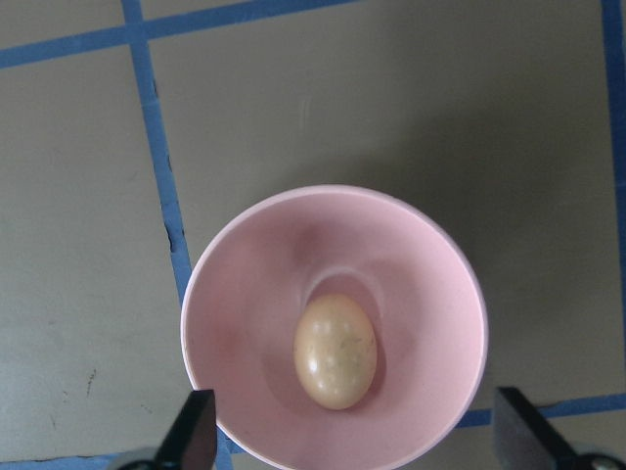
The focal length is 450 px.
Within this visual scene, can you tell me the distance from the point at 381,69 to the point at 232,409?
0.184 metres

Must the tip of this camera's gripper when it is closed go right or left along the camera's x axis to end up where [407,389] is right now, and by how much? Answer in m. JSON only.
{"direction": "right", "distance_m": 0.034}

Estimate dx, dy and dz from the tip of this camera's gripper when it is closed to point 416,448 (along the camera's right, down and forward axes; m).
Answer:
(0.033, 0.039, 0.046)

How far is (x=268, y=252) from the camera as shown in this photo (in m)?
0.227

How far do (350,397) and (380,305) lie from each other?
0.165 ft

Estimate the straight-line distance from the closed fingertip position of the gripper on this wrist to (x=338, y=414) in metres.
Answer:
0.083

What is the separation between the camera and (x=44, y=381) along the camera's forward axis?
0.889 ft

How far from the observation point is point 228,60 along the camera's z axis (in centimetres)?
23.5

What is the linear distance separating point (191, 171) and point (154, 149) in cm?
2.3

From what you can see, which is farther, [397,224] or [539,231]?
[539,231]

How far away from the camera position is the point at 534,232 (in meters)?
0.240

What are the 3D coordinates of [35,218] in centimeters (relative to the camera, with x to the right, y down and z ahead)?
(-15.9, -0.9, 25.5)

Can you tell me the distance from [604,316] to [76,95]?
0.309 m

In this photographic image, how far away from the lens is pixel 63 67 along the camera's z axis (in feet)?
0.791

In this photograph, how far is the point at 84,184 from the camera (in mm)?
250

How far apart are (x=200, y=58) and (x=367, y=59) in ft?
0.285

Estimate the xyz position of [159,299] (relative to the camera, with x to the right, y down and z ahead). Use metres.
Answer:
(-0.090, 0.037, 0.258)

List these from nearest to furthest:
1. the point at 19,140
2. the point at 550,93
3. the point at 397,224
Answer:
the point at 397,224, the point at 550,93, the point at 19,140

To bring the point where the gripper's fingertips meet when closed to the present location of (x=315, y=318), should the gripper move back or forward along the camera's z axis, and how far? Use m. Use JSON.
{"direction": "forward", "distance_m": 0.065}

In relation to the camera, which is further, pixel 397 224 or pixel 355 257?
pixel 355 257

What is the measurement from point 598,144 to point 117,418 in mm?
310

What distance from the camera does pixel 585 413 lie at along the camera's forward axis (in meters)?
0.254

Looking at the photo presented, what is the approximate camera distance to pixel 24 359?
0.884 ft

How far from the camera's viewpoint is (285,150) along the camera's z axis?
0.241 metres

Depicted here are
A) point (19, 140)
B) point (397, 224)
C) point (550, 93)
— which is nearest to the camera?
point (397, 224)

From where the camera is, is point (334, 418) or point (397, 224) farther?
point (334, 418)

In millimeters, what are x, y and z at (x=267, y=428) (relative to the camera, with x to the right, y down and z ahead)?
(-24, 95, 221)
